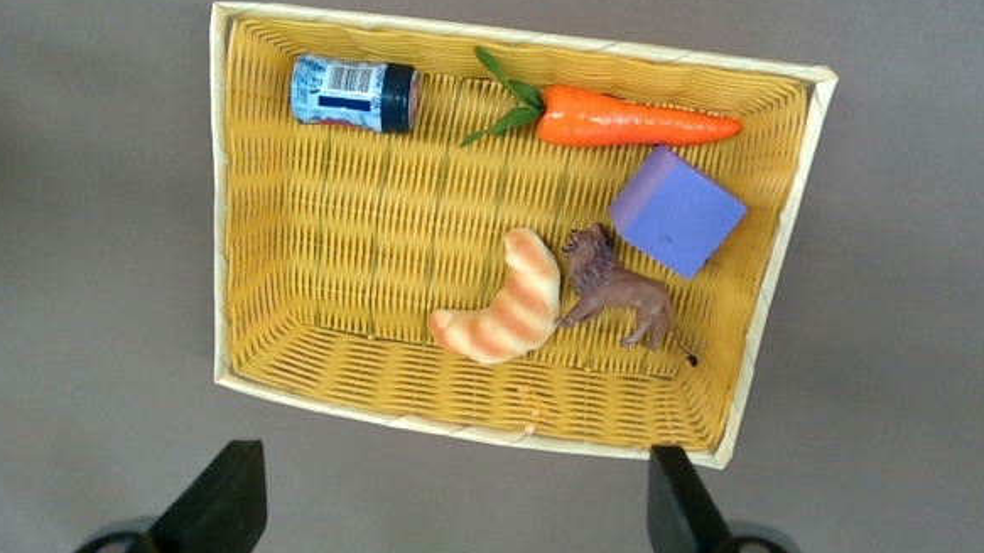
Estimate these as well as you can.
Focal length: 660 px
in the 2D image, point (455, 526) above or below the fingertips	below
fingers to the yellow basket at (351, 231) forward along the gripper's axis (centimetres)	34.9
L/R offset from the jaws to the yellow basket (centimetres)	10.7 to the left
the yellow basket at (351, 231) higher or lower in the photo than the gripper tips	higher
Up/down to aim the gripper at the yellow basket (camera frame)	up
